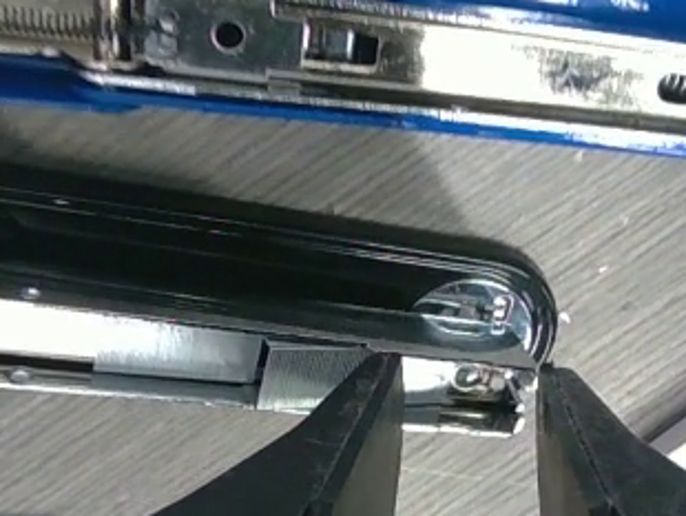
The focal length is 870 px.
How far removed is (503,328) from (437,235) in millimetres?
22

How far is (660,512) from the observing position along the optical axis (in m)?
0.078

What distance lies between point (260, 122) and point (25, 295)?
4.7 centimetres

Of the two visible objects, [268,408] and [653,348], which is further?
[653,348]

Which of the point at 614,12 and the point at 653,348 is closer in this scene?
the point at 614,12

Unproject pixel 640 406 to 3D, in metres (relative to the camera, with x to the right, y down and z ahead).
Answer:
(0.071, 0.035, 0.198)

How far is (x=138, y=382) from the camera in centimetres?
14.9

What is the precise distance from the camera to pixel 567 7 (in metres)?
0.146

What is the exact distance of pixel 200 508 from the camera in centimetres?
8.4

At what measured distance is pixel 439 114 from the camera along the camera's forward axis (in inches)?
5.13

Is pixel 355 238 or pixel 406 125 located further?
pixel 355 238

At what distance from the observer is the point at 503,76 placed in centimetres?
12.9

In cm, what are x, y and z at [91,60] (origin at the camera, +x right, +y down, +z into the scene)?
(-3.3, -2.7, 12.4)

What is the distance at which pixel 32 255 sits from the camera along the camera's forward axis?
147 mm

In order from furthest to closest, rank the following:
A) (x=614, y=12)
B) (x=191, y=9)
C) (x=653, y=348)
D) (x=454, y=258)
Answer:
(x=653, y=348), (x=454, y=258), (x=614, y=12), (x=191, y=9)

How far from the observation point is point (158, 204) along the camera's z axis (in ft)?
0.516

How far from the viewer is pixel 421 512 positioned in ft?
0.661

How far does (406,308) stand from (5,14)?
8.3cm

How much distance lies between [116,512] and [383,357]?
0.256 feet

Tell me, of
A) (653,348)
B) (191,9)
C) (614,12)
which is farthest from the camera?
(653,348)

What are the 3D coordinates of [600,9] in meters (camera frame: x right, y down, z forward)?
(0.045, -0.043, 0.147)

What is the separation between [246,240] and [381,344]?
30 millimetres

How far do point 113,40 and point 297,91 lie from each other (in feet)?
0.083
